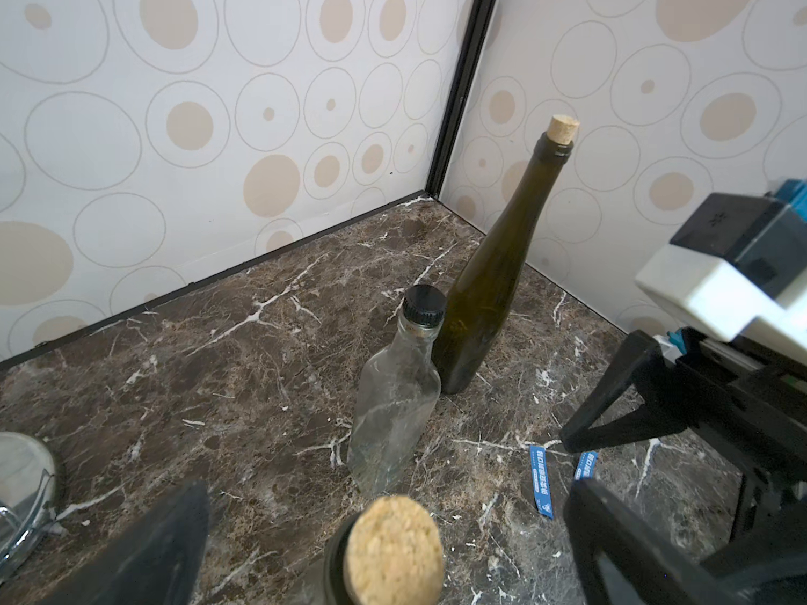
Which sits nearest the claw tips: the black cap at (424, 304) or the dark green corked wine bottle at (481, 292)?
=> black cap
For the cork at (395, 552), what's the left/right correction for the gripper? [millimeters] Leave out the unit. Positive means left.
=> -2
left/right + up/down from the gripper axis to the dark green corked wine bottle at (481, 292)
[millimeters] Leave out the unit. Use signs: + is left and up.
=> [-103, -87]
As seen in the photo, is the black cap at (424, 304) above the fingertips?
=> yes
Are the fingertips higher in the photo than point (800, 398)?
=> no
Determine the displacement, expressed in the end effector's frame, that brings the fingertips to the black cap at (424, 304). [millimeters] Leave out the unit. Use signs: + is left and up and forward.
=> [-25, -22, 141]
